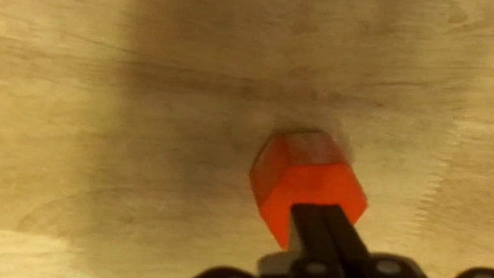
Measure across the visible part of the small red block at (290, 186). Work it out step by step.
Real size ≈ 3.5 cm
Edge pixels: (254, 199), (351, 165)
Size in pixels = √((351 - 254)² + (199 - 165)²) = 103 px
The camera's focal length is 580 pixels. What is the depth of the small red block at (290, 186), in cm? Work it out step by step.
Depth = focal length × real size / size in pixels = 580 × 3.5 / 103 = 19.7 cm
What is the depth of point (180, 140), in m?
0.217
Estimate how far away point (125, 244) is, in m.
0.237
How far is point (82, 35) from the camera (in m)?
0.195
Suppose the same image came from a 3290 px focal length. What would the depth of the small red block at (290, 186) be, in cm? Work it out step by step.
Depth = focal length × real size / size in pixels = 3290 × 3.5 / 103 = 111.8 cm
